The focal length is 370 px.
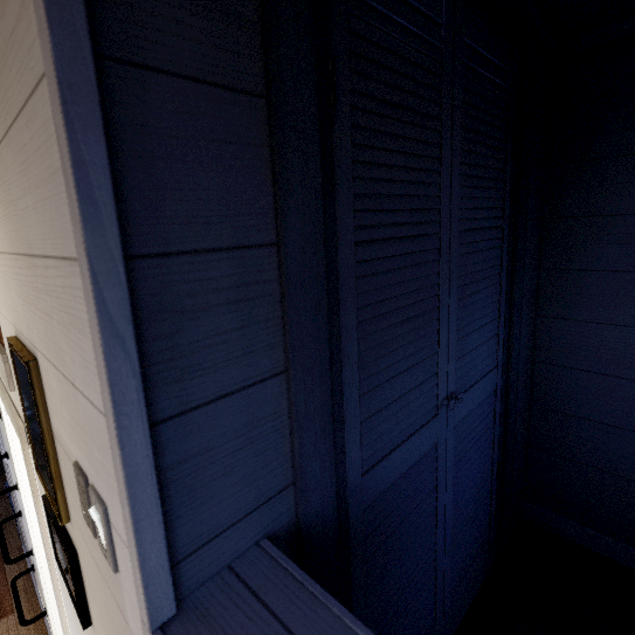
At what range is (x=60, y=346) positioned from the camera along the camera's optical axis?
26.0 inches

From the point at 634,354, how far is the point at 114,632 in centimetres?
193

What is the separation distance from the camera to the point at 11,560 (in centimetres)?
253

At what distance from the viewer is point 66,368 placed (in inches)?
26.0

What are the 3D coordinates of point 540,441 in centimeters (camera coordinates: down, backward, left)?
(60, -187, -108)

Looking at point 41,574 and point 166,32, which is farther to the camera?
point 41,574

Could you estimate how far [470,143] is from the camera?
3.56 ft

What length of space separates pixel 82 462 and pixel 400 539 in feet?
2.74

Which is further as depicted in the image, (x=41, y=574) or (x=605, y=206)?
(x=41, y=574)

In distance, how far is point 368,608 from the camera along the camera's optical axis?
3.26 feet

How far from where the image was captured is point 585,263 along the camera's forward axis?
158 cm

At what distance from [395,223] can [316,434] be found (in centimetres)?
49

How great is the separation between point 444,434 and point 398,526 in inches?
11.9

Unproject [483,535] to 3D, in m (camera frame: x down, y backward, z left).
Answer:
(0.89, -1.61, -0.68)

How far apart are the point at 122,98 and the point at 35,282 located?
0.48m

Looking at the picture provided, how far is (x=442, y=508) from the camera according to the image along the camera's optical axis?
1.25 m

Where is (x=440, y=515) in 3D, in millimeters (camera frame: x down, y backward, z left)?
(629, -1241, -391)

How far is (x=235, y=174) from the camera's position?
1.74 feet

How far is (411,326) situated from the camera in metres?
0.96

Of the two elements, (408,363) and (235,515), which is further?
(408,363)

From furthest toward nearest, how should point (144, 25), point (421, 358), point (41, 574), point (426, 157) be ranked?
point (41, 574) > point (421, 358) > point (426, 157) > point (144, 25)

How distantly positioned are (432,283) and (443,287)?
0.07 m

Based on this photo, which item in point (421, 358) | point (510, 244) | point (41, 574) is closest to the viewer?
point (421, 358)
